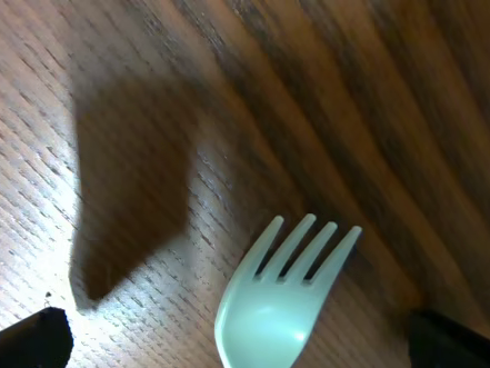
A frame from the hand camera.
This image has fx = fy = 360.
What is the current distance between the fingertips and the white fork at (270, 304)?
around 0.5 in
